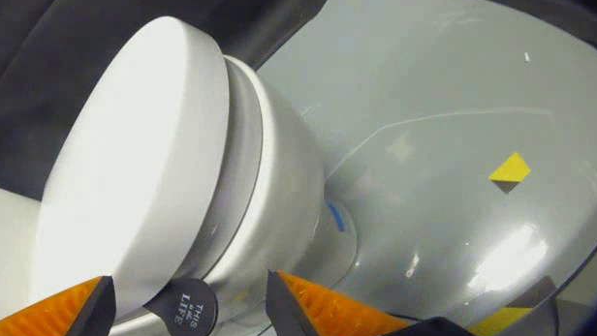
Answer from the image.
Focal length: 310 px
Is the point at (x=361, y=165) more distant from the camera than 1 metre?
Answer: Nope.
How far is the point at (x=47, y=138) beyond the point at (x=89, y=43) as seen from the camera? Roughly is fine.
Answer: Around 0.10 metres, I think.
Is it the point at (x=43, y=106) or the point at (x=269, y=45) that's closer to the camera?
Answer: The point at (x=43, y=106) is closer to the camera.
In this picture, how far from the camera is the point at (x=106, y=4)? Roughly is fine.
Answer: 0.63 metres, roughly.
